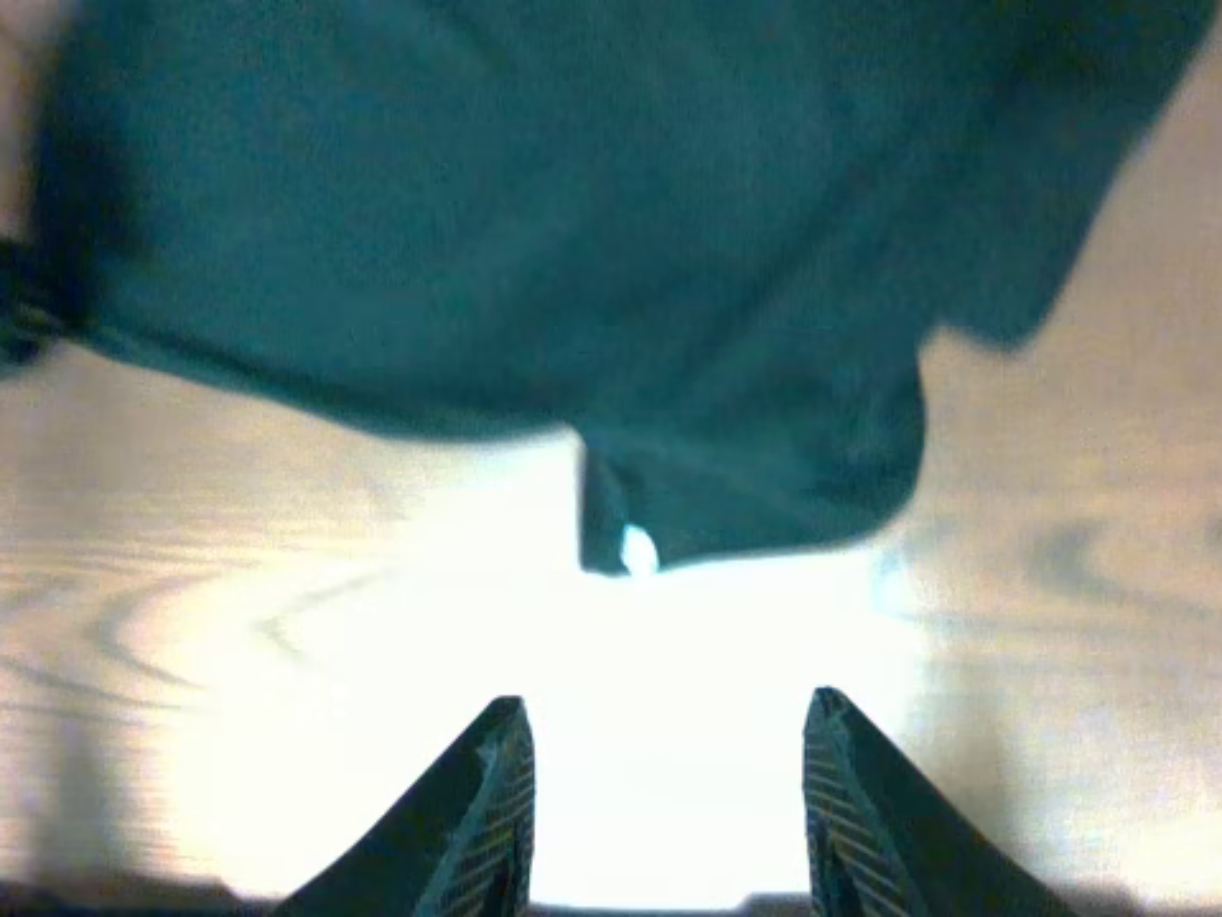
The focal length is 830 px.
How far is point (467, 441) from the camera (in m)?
0.44
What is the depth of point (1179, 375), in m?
0.39
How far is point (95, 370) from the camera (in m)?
0.48
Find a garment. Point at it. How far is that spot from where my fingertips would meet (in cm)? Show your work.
Where the fingertips would meet: at (660, 758), depth ≈ 9.5 cm
Garment: at (622, 217), depth ≈ 41.7 cm
Forward = object depth − fingertip depth = 41.7 − 9.5 = 32.2 cm
Right of the fingertips ≈ -2.0 cm
Down from the fingertips ≈ -15.4 cm
Total distance = √(forward² + right² + down²) = √(32.2² + (-2.0)² + (-15.4)²) = 35.7 cm
